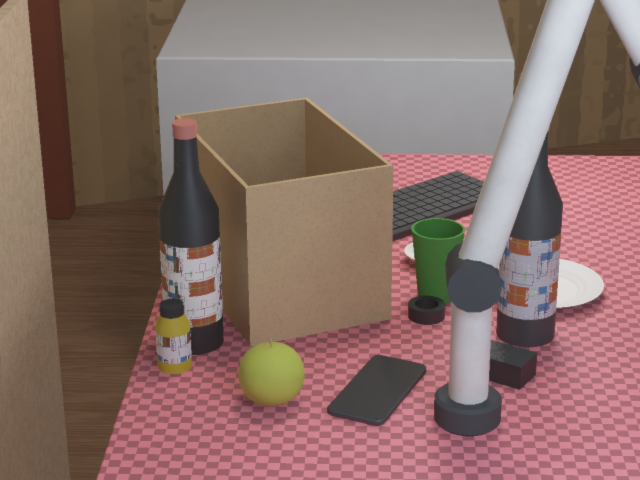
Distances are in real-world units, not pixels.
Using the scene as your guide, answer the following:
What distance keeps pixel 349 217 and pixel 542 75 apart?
0.426 meters

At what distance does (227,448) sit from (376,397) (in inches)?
7.85

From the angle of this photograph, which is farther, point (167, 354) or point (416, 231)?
point (416, 231)

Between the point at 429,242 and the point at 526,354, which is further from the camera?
the point at 429,242

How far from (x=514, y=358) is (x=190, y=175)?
456 mm

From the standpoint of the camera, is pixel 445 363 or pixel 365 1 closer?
pixel 445 363

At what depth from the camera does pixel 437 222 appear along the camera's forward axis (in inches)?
78.74

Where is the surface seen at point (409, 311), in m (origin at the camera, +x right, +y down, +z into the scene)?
(0.119, 0.095, 1.941)

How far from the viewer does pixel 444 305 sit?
6.367ft

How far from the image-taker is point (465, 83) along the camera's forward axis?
2977 millimetres

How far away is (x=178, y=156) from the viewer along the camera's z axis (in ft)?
5.824

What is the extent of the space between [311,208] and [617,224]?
0.615m

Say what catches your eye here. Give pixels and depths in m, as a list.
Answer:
- bottle [173,338]: 1.792 m
- cup [434,253]: 1.947 m

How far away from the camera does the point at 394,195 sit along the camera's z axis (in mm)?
2305

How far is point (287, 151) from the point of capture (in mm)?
2127

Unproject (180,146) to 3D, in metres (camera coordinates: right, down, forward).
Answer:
(-0.170, -0.114, 1.769)

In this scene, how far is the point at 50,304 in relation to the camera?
2652 millimetres

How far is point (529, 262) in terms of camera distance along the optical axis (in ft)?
5.980
